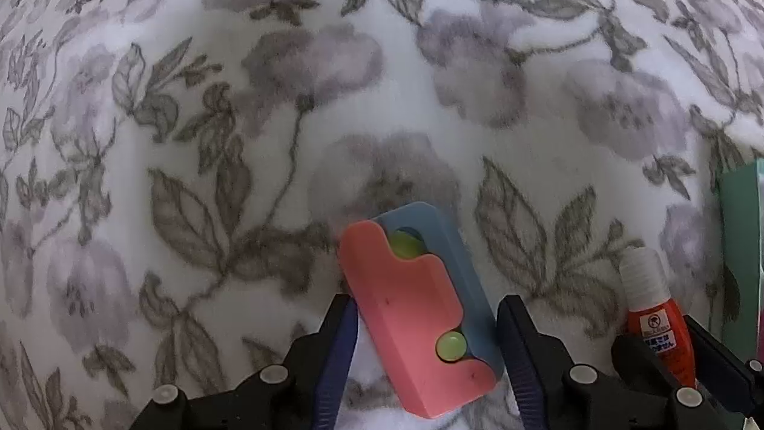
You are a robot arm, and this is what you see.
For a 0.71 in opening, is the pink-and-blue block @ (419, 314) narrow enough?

no

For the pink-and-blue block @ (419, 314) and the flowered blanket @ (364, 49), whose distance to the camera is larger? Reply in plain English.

The flowered blanket lies farther out.

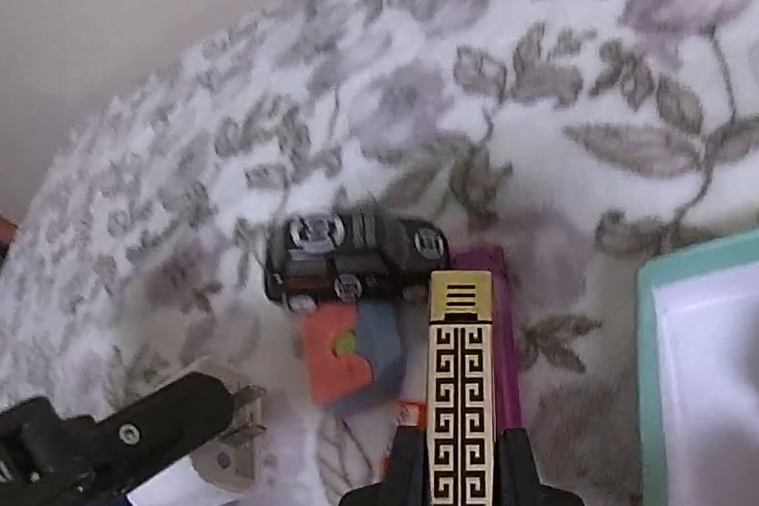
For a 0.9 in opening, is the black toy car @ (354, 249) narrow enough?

no

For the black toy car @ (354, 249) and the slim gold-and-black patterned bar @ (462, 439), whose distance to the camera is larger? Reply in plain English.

The black toy car lies farther out.

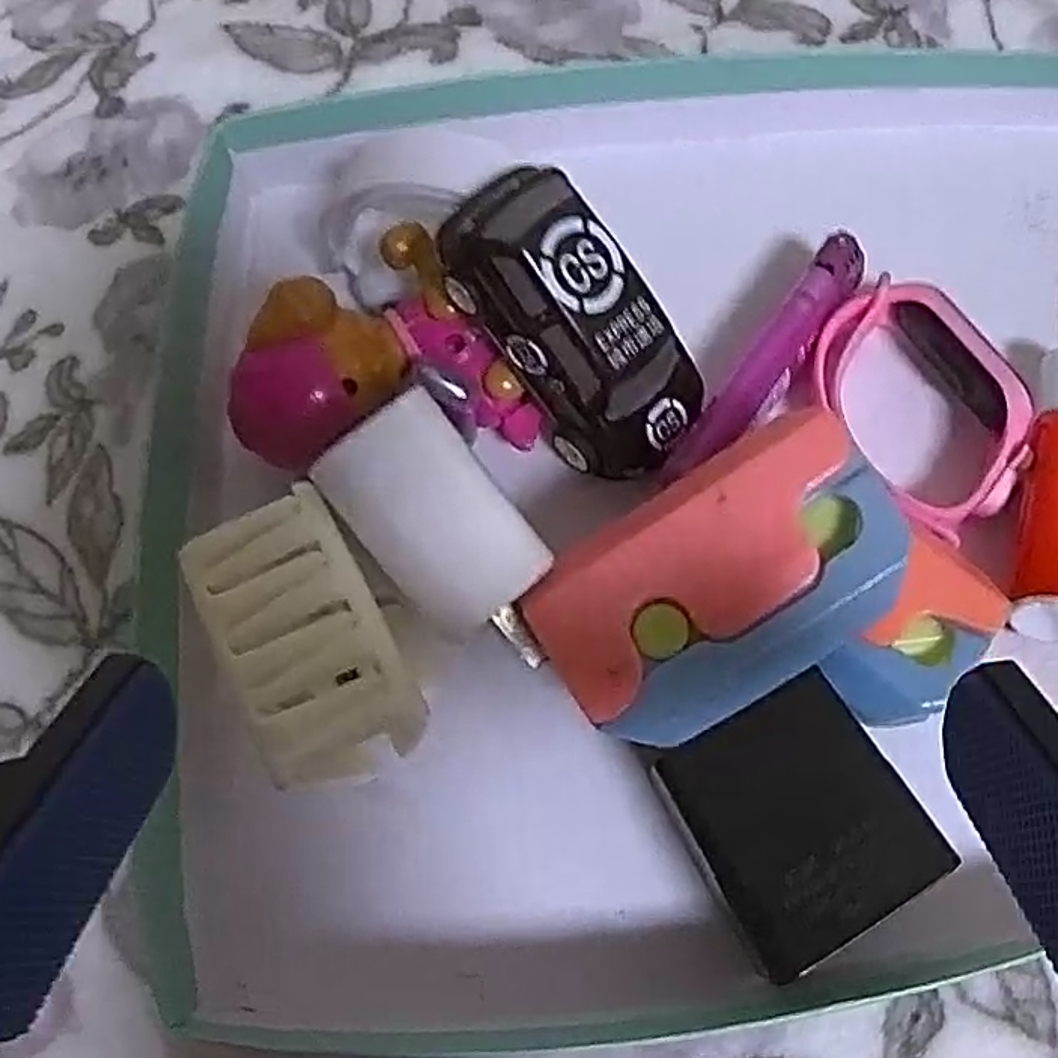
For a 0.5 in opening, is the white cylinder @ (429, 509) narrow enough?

no

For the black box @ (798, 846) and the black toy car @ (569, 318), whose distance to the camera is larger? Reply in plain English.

The black toy car lies farther out.

